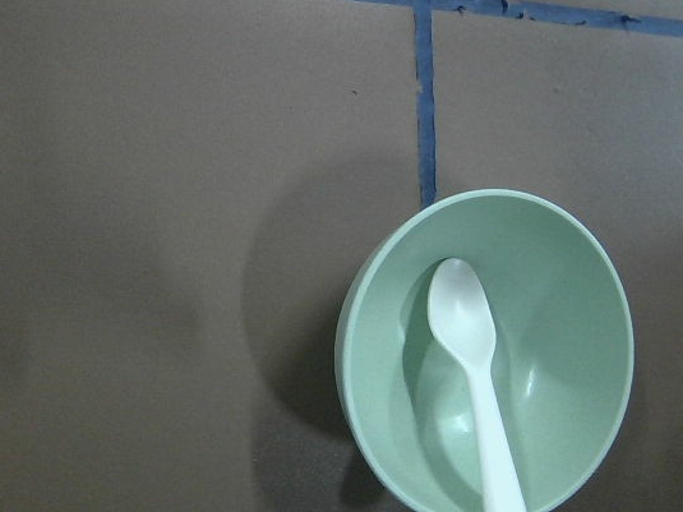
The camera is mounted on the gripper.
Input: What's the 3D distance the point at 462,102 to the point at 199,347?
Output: 17 cm
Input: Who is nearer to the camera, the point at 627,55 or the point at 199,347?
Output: The point at 199,347
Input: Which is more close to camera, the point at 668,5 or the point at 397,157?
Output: The point at 397,157
